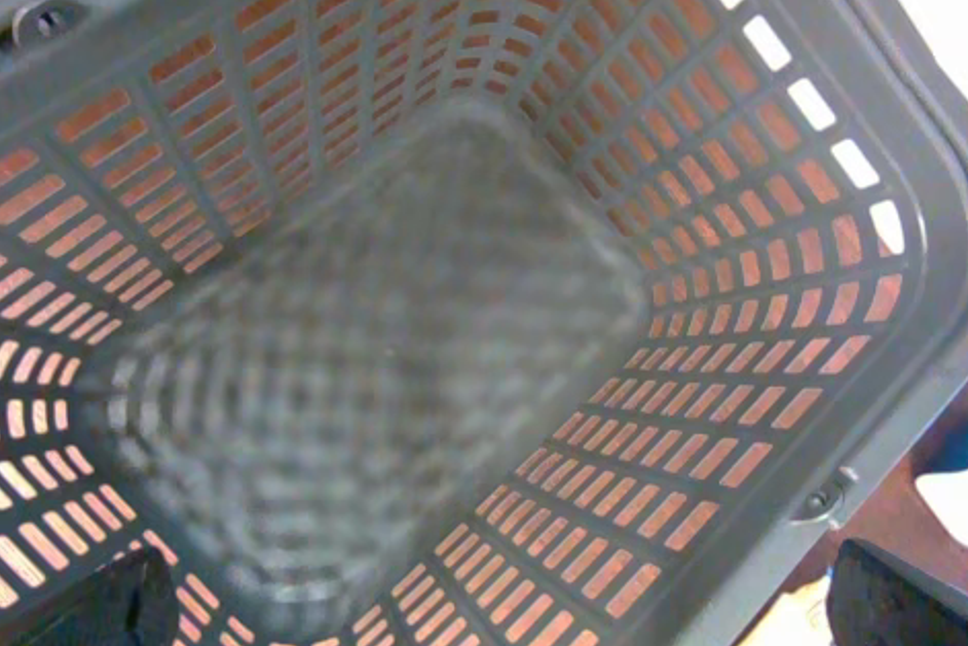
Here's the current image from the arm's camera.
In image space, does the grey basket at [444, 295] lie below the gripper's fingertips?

no

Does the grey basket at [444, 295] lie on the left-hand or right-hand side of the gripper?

left

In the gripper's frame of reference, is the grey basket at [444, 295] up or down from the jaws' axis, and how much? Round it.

10 cm down

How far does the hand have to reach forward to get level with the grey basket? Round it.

37 cm

